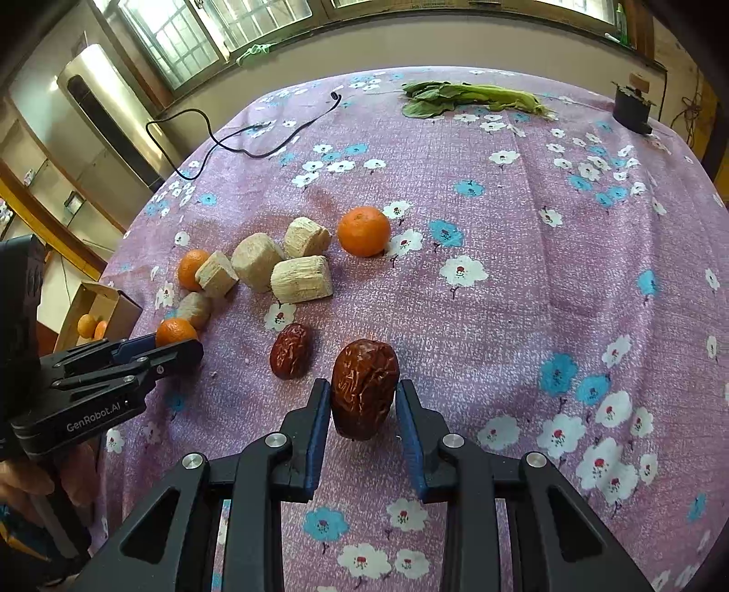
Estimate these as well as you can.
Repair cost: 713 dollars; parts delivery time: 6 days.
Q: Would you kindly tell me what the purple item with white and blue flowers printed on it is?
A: It is a floral cloth covering the surface.
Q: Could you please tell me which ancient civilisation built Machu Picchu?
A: The Inca civilisation
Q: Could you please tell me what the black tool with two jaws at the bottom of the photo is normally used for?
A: It is a gripper, normally used for grasping and picking up objects.
Q: Which is nearest the camera out of the date at pixel (x=363, y=388) and the floral cloth at pixel (x=524, y=273)?
A: The date.
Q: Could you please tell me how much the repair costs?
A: The repair costs 713 dollars.
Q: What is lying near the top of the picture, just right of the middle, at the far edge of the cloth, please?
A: Some leafy greens
